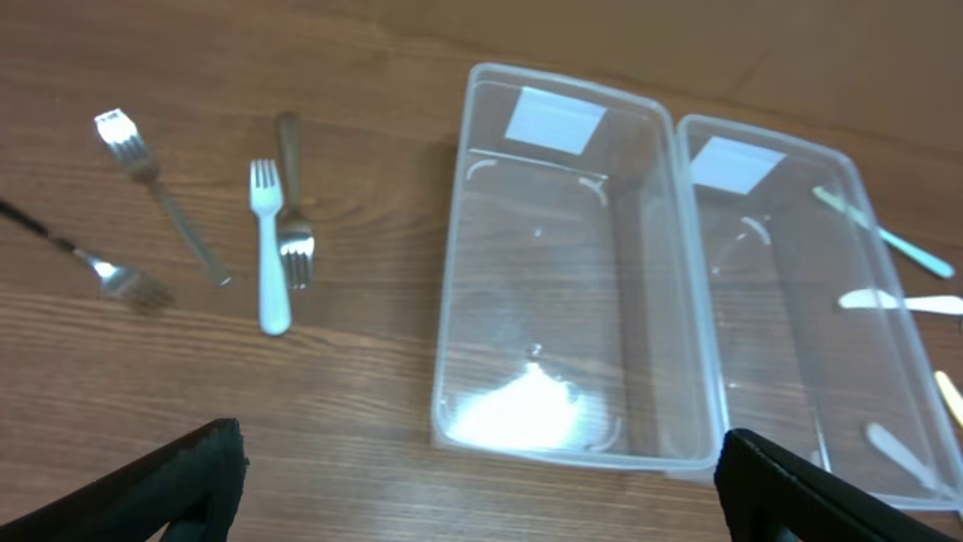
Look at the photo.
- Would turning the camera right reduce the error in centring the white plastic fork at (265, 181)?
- no
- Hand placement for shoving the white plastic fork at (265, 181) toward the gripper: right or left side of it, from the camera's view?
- left
